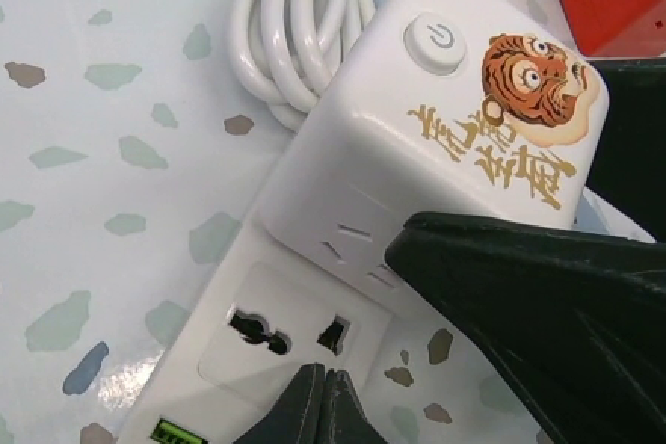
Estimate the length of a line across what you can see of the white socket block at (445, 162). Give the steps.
Physical size ≈ 7.6 cm
Opposite edges: (361, 291), (536, 24)
Apparent size = √((536 − 361)² + (291 − 24)²) = 319 px
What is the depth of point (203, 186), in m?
0.190
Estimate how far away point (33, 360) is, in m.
0.158
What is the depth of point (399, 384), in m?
0.195
